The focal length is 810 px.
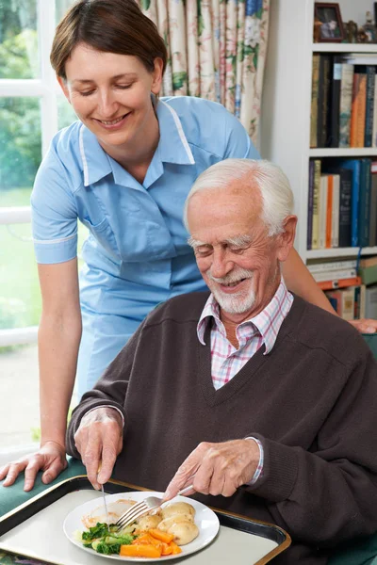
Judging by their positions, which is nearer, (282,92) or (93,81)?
(93,81)

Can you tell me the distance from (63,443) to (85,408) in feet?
0.62

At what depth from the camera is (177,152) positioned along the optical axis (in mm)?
2002

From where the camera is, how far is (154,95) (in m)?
2.03

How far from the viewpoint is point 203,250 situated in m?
1.68

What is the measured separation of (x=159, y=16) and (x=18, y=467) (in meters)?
1.78

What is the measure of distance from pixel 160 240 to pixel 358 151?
4.49 feet

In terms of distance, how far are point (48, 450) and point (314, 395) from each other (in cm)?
62

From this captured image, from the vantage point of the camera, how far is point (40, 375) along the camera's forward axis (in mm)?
1970

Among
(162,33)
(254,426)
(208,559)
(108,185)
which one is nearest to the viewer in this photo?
(208,559)

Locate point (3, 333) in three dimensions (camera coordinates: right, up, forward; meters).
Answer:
(-0.75, -0.21, 3.25)

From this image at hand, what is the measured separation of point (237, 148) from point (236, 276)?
482 millimetres

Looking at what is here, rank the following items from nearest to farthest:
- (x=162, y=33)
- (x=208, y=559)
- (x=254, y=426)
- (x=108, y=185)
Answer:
1. (x=208, y=559)
2. (x=254, y=426)
3. (x=108, y=185)
4. (x=162, y=33)

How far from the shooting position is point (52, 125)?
3.19 metres

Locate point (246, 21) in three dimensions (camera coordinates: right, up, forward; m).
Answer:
(0.22, 0.98, 3.02)

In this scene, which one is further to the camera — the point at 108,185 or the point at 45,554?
the point at 108,185

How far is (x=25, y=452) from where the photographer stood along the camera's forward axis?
132 inches

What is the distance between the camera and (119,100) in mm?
1753

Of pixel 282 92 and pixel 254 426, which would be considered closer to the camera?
pixel 254 426

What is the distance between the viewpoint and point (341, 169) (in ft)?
10.6

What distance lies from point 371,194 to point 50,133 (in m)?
1.30

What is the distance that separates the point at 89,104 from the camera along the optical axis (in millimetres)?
1753

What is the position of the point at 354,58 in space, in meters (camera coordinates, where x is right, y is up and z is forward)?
(0.64, 0.86, 3.10)
